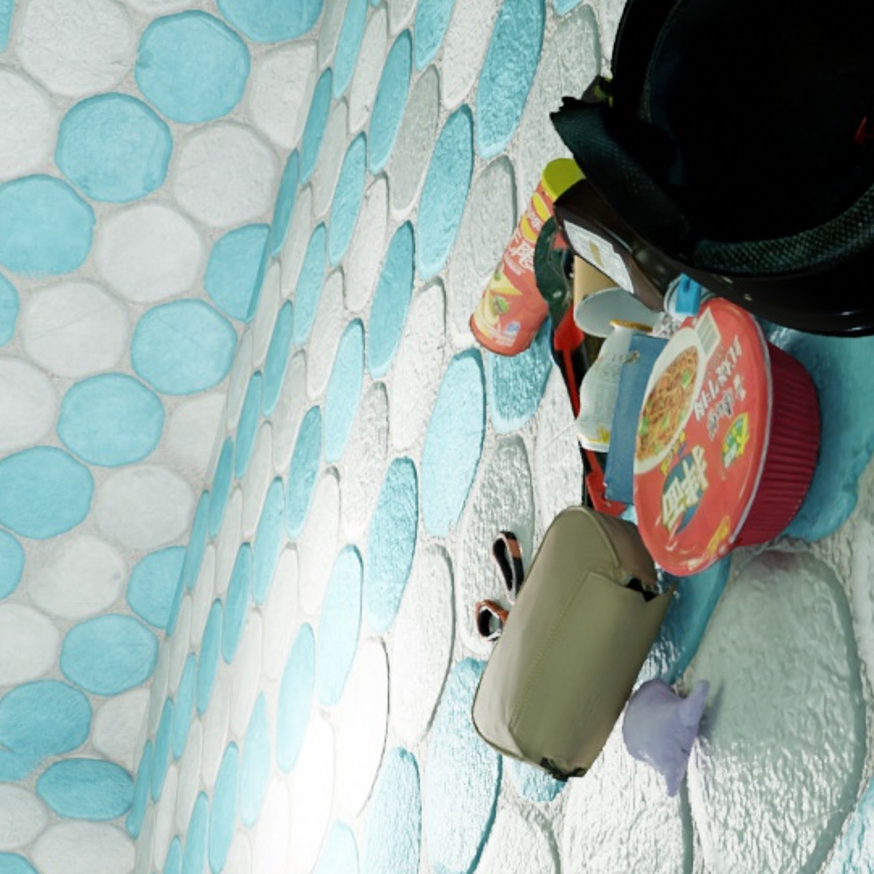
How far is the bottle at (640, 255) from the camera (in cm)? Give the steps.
Opposite edges: (578, 184), (739, 303)
Actual span parallel to the image plane ~ 15.3 cm
Apparent span = sqrt((739 - 578)**2 + (303 - 184)**2) = 200 px
Focal length ~ 1480 px
Distance from the camera = focal length * actual span / apparent span = 1480 * 15.3 / 200 = 113.2 cm
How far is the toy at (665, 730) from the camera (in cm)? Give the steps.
Opposite edges: (704, 680), (667, 794)
Actual span parallel to the image plane ~ 8.7 cm
Apparent span = sqrt((704 - 667)**2 + (794 - 680)**2) = 120 px
Distance from the camera = focal length * actual span / apparent span = 1480 * 8.7 / 120 = 107.3 cm
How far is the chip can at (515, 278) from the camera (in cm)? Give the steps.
Opposite edges: (580, 170), (489, 351)
Actual span parallel to the image plane ~ 19.7 cm
Apparent span = sqrt((580 - 489)**2 + (351 - 170)**2) = 203 px
Distance from the camera = focal length * actual span / apparent span = 1480 * 19.7 / 203 = 143.6 cm
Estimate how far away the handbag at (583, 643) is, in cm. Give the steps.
Opposite edges: (567, 507), (567, 779)
Actual span parallel to the image plane ~ 21.2 cm
Apparent span = 779 - 507 = 272 px
Distance from the camera = focal length * actual span / apparent span = 1480 * 21.2 / 272 = 115.4 cm
